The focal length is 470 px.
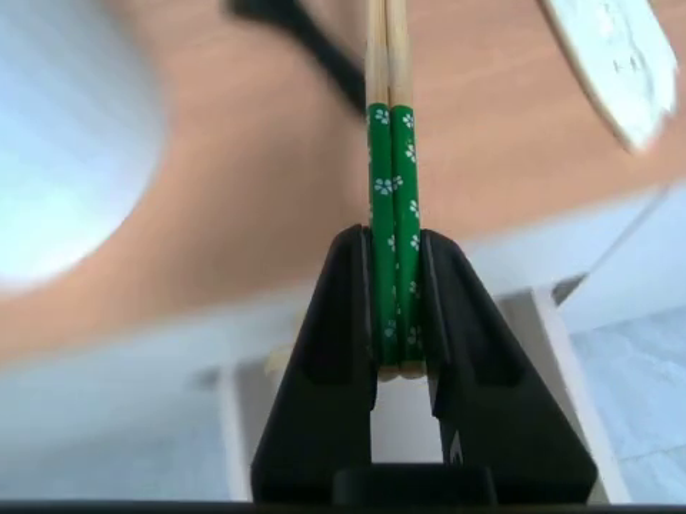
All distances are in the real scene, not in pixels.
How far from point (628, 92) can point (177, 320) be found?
0.262 metres

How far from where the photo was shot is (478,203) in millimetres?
235

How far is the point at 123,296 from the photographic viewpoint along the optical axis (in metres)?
0.259

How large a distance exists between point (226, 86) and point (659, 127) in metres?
0.244

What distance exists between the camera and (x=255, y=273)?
24.8 cm

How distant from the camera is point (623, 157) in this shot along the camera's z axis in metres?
0.228

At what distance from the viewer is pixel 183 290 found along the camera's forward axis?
0.253 meters

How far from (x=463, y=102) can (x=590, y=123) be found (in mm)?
68

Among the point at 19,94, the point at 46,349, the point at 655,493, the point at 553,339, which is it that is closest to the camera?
the point at 19,94

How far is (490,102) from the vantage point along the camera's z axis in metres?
0.256

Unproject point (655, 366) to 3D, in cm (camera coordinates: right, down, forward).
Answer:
(57.8, 20.3, 83.7)

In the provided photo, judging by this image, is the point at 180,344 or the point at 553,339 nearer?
the point at 180,344

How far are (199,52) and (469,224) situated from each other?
206mm

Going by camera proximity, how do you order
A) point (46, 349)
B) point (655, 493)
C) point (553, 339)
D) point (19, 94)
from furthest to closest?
point (655, 493) → point (553, 339) → point (46, 349) → point (19, 94)

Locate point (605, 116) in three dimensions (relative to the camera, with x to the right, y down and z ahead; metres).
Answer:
(0.135, -0.073, 0.235)

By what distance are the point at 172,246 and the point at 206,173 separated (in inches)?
1.86

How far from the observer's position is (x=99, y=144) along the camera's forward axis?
23.5 cm

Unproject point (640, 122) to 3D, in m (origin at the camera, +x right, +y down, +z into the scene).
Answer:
(0.150, -0.068, 0.228)

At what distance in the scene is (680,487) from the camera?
0.759 meters

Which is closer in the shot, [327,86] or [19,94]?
[19,94]

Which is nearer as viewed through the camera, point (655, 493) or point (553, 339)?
point (553, 339)

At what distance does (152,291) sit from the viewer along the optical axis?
25.6 centimetres

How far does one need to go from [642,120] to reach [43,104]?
27.8 cm
